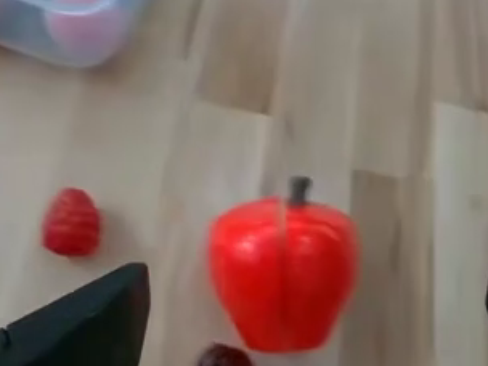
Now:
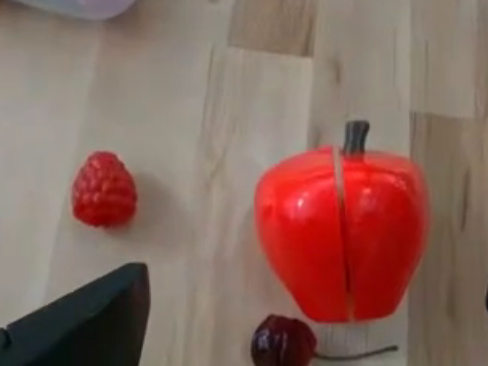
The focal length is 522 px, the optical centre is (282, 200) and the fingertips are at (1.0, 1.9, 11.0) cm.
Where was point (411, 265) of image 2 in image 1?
[341, 306]
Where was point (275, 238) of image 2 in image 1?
[223, 275]
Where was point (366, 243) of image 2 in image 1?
[302, 284]
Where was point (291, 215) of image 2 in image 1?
[239, 256]
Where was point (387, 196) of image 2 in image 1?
[323, 245]
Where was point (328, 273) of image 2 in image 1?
[268, 309]
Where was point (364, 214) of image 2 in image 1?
[302, 259]
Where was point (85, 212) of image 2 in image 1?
[53, 242]
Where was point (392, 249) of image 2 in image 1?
[324, 292]
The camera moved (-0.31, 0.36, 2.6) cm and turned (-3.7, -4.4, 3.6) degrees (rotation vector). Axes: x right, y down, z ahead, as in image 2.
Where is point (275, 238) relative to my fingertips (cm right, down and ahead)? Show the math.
Match in image 1: (223, 275)
Lens distortion: small
With the camera's turn undone = (223, 275) rotated by (3.7, 4.4, -3.6) degrees = (267, 243)
Parallax in x = 267 - 275 = -8 px, too small to triangulate
Estimated depth ≈ 16.4 cm
Right of the camera = (x - centre x) × depth / focal length = (275 - 282) × 16.4 / 522 = -0.2 cm
Down from the camera = (y - centre y) × depth / focal length = (238 - 200) × 16.4 / 522 = 1.2 cm
From the fingertips = (right, down, depth) - fingertips = (-0.2, 1.2, 16.4) - (1.0, 1.9, 11.0) = (-1.2, -0.7, 5.4) cm
Between the fingers? no
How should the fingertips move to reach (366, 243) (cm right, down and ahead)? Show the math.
Match in image 1: (302, 284)
Lens distortion: small
With the camera's turn undone = (302, 284) rotated by (3.7, 4.4, -3.6) degrees = (346, 247)
Parallax in x = 346 - 366 = -20 px
Pixels from centre = 346 - 282 = 64 px
Depth = (focal length × move right - pixels from centre × move ahead) / parallax = (522 × (-0.31) - 64 × 2.6) / (-20) = (-161.82 - 166.4) / (-20) = -328.22 / (-20) = 16.4 cm
Right of the camera = (x - centre x) × depth / focal length = (366 - 282) × 16.4 / 522 = 2.6 cm
Down from the camera = (y - centre y) × depth / focal length = (243 - 200) × 16.4 / 522 = 1.4 cm
From the fingertips = (right, down, depth) - fingertips = (2.6, 1.4, 16.4) - (1.0, 1.9, 11.0) = (1.6, -0.5, 5.4) cm
Between the fingers? no
